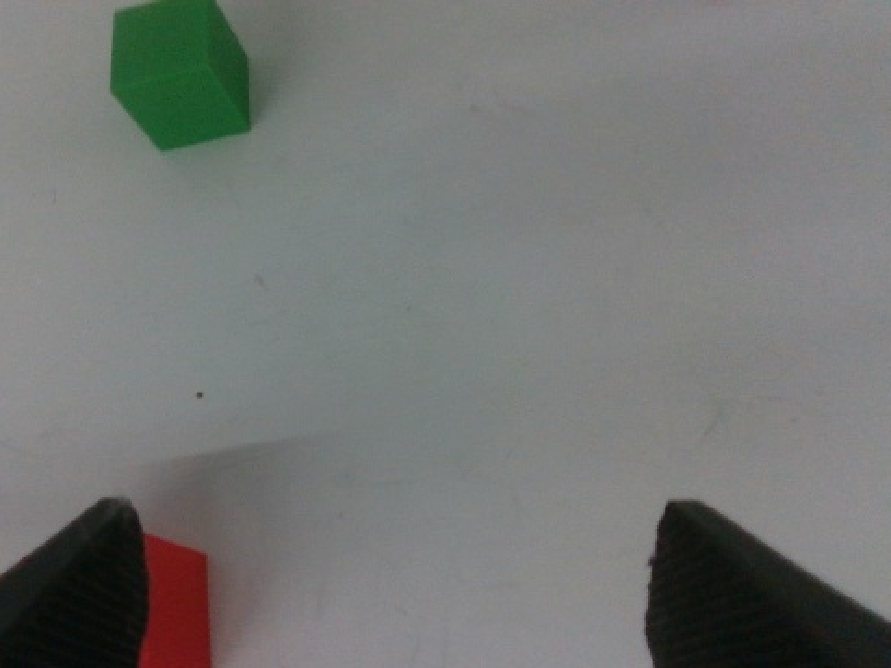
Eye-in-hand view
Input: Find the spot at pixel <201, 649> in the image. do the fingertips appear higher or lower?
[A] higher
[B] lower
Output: [A]
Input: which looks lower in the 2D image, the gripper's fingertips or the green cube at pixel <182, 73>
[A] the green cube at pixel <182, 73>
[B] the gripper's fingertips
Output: [B]
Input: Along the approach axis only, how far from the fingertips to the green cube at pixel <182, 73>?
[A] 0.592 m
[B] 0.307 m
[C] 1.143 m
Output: [B]
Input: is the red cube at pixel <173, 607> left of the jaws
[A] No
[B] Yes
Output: [B]
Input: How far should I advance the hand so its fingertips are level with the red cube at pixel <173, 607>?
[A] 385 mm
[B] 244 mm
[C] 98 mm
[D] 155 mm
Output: [D]
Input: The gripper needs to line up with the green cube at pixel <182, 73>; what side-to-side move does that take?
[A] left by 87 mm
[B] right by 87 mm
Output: [A]
